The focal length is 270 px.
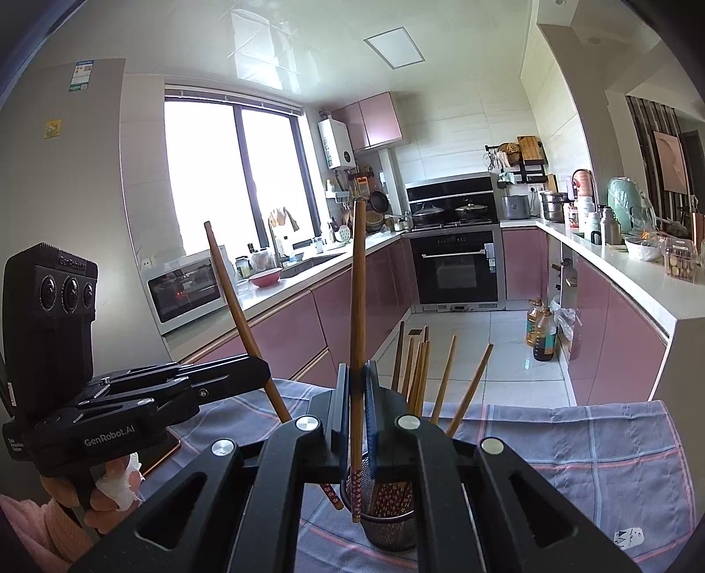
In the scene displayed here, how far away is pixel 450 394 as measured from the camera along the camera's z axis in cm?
143.0

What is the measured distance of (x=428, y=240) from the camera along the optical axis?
2.272 meters

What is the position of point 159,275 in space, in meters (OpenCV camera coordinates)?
(-0.707, -0.109, 0.793)

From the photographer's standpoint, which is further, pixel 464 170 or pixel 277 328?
pixel 464 170

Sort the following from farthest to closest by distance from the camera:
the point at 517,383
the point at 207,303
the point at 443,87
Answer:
1. the point at 443,87
2. the point at 517,383
3. the point at 207,303

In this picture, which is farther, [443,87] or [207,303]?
[443,87]

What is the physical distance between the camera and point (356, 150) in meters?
2.499

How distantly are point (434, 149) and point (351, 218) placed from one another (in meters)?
1.158

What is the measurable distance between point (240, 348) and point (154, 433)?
894 millimetres

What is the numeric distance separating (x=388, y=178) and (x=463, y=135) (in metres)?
0.952

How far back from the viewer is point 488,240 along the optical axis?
2.015 meters

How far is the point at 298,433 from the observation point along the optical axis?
7.3 cm

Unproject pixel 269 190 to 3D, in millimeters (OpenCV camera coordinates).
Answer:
(-673, -917, 1936)

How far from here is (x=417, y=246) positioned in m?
2.330

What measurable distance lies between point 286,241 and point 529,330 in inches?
71.57

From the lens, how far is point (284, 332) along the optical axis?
1.116 m

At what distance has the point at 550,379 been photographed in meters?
1.237
